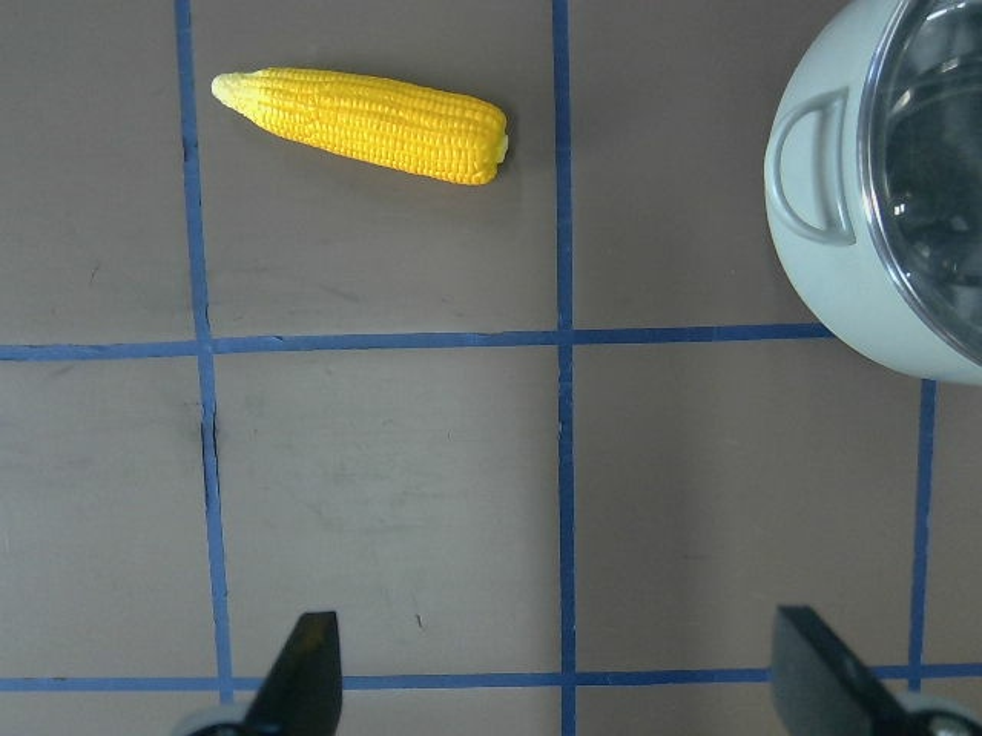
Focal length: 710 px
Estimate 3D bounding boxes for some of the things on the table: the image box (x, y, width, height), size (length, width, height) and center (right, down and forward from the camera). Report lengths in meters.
1. yellow corn cob: [212, 67, 296, 117], [0.176, 0.049, 0.047], [-0.079, -0.149, 0.431] m

